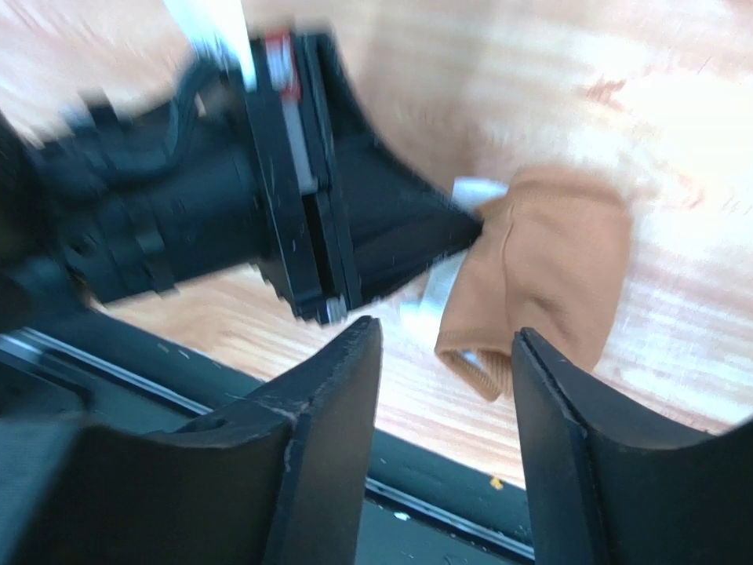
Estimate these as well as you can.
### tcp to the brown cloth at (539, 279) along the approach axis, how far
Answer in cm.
5.6 cm

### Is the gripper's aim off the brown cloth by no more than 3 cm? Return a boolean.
false

